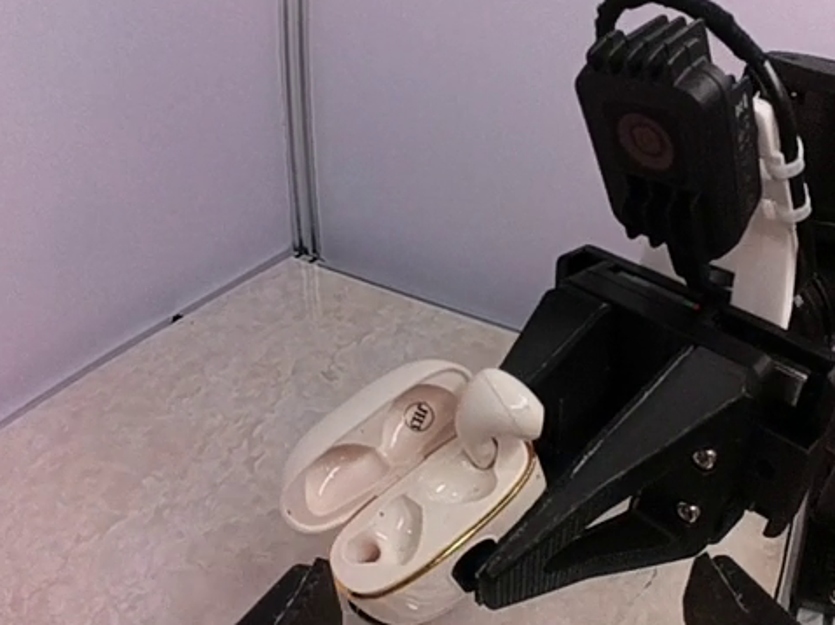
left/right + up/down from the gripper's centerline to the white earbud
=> 0.2cm left, 1.2cm up.
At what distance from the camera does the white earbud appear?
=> Approximately 12.2cm.
